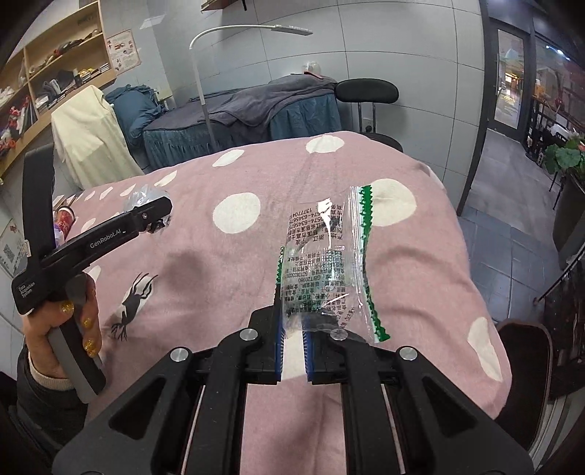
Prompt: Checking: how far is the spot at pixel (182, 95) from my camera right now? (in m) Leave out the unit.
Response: 2.071

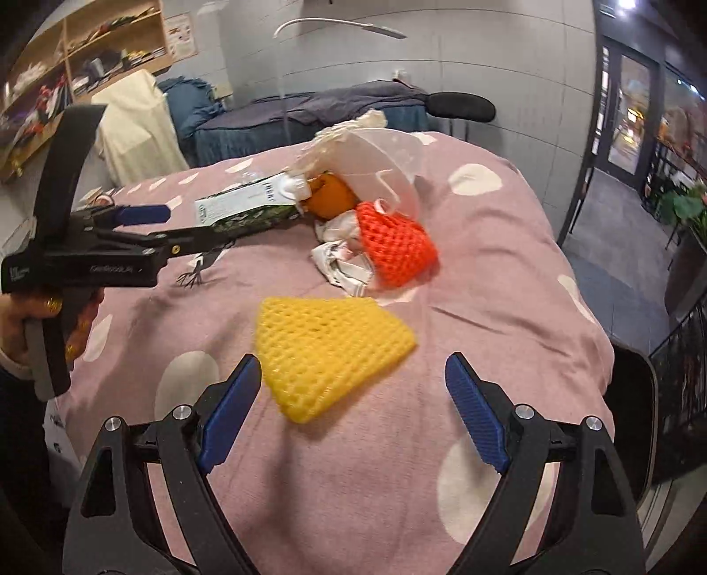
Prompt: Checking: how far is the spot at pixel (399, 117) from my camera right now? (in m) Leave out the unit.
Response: 0.902

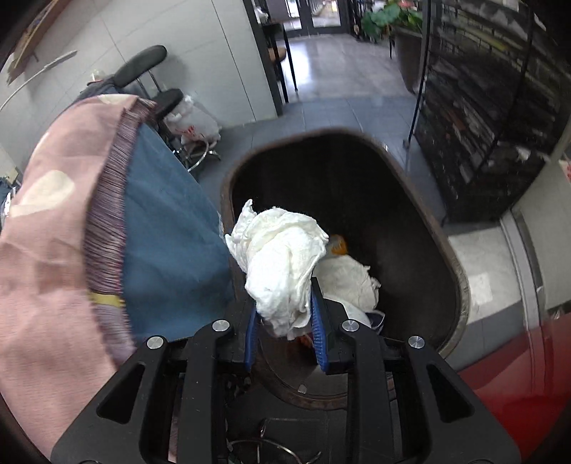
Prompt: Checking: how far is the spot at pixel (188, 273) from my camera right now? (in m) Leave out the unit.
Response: 0.252

